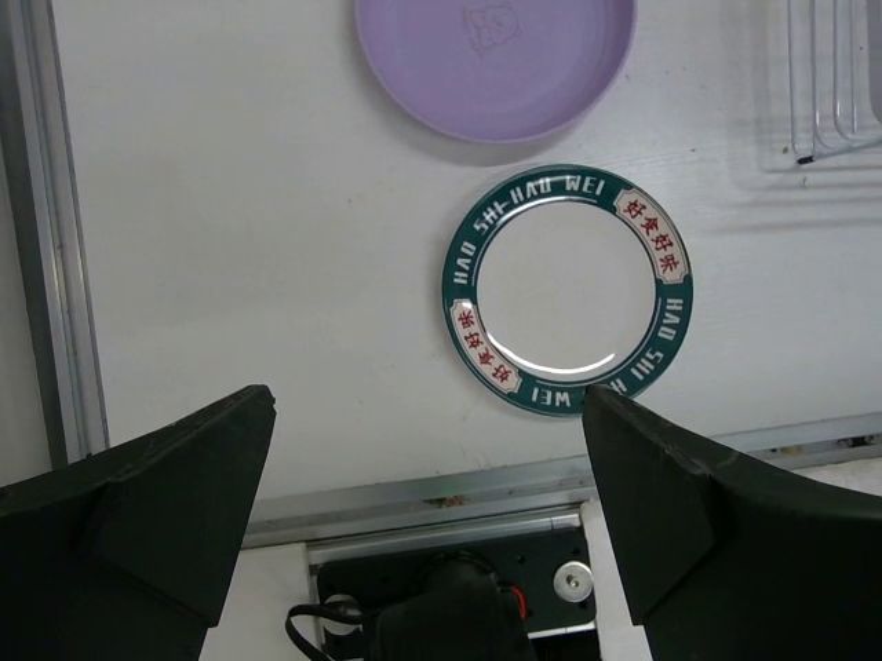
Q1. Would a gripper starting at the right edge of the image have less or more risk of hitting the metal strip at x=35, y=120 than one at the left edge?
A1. less

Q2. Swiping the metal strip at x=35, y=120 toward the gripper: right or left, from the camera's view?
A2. right

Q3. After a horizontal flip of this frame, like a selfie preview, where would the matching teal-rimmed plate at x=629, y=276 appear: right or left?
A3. left

